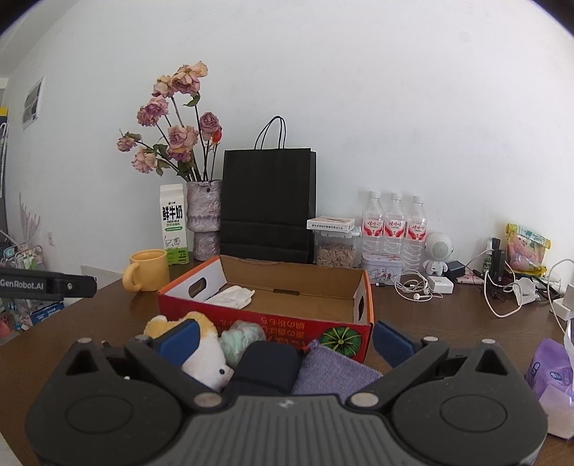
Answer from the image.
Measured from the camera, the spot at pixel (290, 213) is 681 millimeters away.
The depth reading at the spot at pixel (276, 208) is 688 millimeters.
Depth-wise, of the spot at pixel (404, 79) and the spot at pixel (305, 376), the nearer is the spot at pixel (305, 376).
